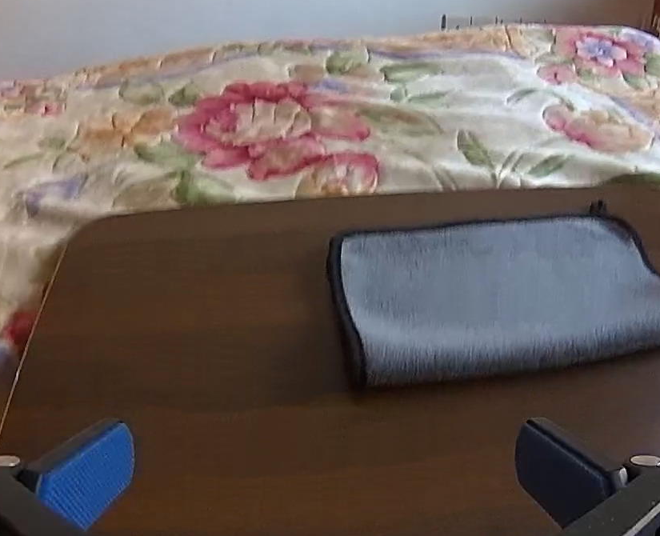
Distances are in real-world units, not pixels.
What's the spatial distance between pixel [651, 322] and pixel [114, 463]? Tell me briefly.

Looks like 419 millimetres.

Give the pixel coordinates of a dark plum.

The camera can't see the dark plum from here.

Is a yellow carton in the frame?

no

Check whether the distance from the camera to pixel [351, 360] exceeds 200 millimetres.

yes

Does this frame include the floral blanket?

yes

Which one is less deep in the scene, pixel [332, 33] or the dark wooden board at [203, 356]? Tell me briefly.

The dark wooden board at [203, 356] is closer.

